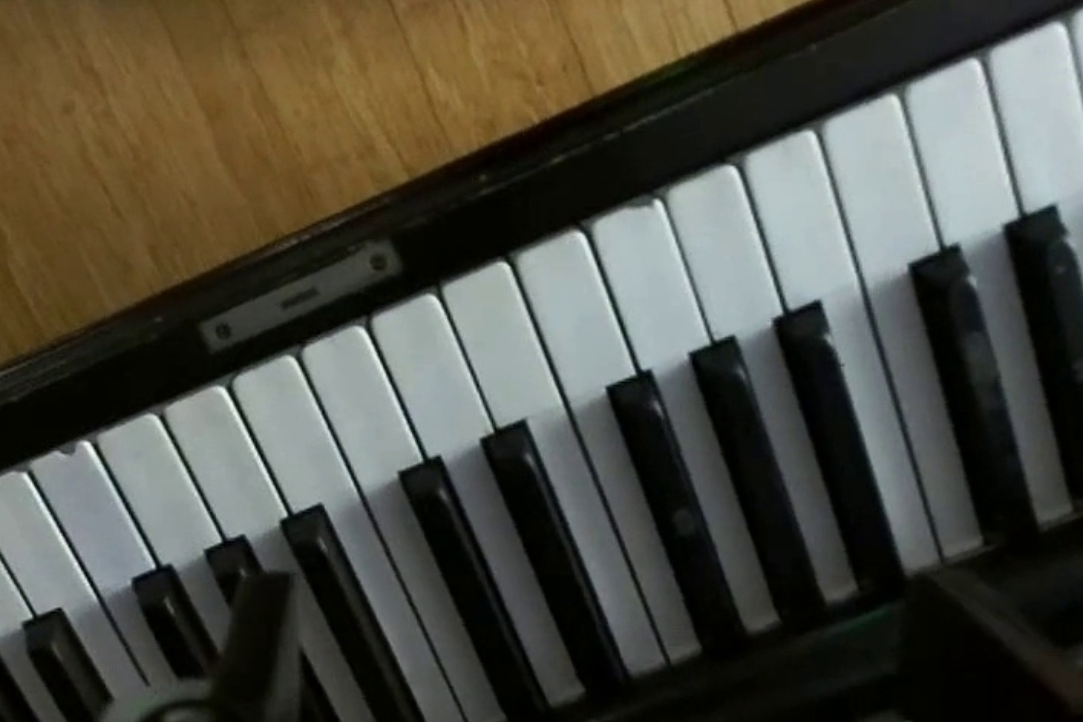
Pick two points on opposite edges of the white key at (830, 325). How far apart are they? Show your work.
True size ≈ 13.7 cm
Endpoints: (776, 142), (900, 559)
Size in the image = √((900 - 776)² + (559 - 142)²) = 435 px
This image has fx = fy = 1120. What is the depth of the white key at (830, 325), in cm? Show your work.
Distance from the camera = focal length × true size / size in the image = 1120 × 13.7 / 435 = 35.3 cm
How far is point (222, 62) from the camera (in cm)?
102.3
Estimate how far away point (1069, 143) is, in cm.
31.9
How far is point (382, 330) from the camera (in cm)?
34.1
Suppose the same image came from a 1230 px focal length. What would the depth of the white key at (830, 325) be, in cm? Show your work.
Distance from the camera = focal length × true size / size in the image = 1230 × 13.7 / 435 = 38.7 cm
